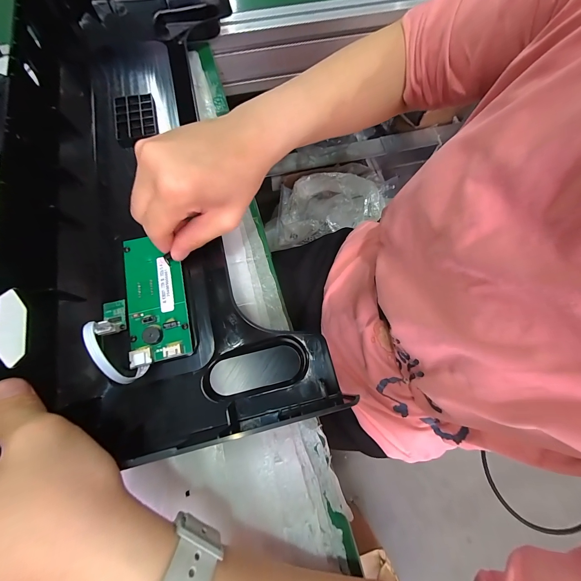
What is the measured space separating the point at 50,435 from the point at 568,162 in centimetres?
28.2

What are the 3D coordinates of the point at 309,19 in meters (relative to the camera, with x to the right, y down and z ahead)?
(0.025, -0.362, 0.378)

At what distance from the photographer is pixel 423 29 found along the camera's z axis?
0.247m

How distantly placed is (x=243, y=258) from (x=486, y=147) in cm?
19.7

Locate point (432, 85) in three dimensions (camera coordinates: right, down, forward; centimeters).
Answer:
(13.5, -19.4, 26.7)

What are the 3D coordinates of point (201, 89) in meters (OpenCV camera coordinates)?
(-0.104, -0.235, 0.330)

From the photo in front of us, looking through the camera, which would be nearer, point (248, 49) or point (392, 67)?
point (392, 67)

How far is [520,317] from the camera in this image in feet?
0.551

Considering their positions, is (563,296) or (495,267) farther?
(495,267)

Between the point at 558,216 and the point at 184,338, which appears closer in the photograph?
the point at 558,216

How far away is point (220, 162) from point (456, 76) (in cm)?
21.7

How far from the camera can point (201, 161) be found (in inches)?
7.17

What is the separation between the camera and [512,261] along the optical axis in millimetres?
165

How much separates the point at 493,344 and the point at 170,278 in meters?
0.240

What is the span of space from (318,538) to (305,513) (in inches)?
0.63

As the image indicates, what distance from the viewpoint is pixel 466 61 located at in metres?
0.227

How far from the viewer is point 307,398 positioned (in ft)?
0.648

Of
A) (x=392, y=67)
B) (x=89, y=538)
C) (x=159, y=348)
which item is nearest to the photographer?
(x=89, y=538)

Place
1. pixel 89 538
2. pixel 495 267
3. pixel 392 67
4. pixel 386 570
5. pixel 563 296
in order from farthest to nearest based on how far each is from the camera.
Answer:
pixel 386 570
pixel 392 67
pixel 495 267
pixel 563 296
pixel 89 538

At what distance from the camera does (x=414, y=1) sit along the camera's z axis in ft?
1.282

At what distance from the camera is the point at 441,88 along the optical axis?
0.265 m

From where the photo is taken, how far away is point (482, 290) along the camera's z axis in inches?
7.44

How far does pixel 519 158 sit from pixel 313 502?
10.00 inches
